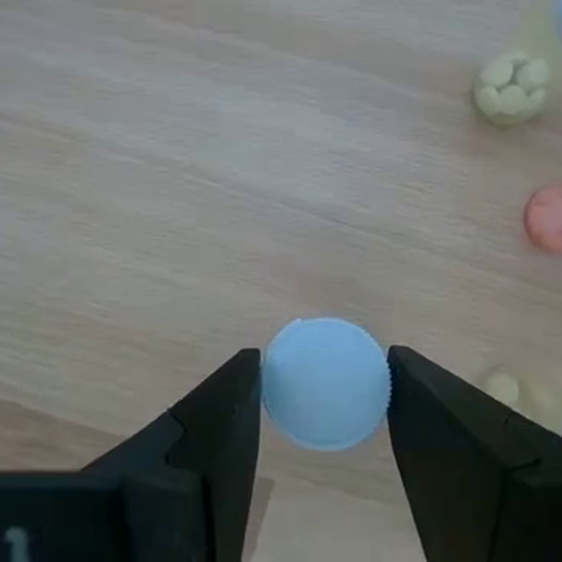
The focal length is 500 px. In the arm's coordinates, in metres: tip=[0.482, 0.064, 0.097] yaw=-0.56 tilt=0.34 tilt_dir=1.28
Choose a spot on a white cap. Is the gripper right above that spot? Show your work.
White cap: pixel (327, 375)
Spot straight below the gripper: (321, 369)
Offset right in the picture: about 0.000 m
Offset up in the picture: about 0.001 m
Picture right, in the arm's axes = (cos(yaw), sin(yaw)) = (cos(-0.56), sin(-0.56)) = (0.847, -0.531)
Picture up, in the arm's axes = (-sin(yaw), cos(yaw)) = (0.531, 0.847)
Move = offset right * picture right + offset up * picture up = 0.000 * (0.847, -0.531) + 0.001 * (0.531, 0.847) = (0.001, 0.001) m
New position = tip + move = (0.482, 0.064) + (0.001, 0.001) = (0.483, 0.065) m
Length of the move = sqrt(0.001^2 + 0.001^2) = 0.001 m
Lined up (within 0.02 m)? 0.001 < 0.02, so yes
